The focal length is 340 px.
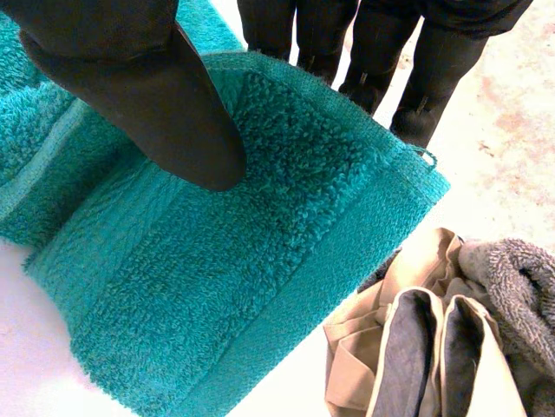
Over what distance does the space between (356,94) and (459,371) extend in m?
0.196

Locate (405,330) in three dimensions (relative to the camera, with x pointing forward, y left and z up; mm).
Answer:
(235, -90, -86)

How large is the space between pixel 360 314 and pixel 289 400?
106 millimetres

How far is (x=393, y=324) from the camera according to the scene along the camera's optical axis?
0.764ft

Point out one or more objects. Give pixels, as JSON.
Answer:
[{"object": "table", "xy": [521, 95]}, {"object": "towel", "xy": [217, 287]}]

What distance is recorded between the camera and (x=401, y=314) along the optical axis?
0.238 m

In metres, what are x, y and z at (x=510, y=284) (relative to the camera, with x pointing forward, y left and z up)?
(0.216, -0.151, -0.050)

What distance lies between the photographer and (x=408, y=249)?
1.063 feet

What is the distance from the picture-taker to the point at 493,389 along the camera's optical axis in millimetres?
198

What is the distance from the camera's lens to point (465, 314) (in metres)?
0.237

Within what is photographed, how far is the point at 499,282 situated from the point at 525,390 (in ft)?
0.298

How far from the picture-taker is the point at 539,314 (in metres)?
0.213

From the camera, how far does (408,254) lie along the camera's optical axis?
31.9 cm

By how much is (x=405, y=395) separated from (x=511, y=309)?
8.7 cm

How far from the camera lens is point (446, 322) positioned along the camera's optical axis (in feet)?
0.761
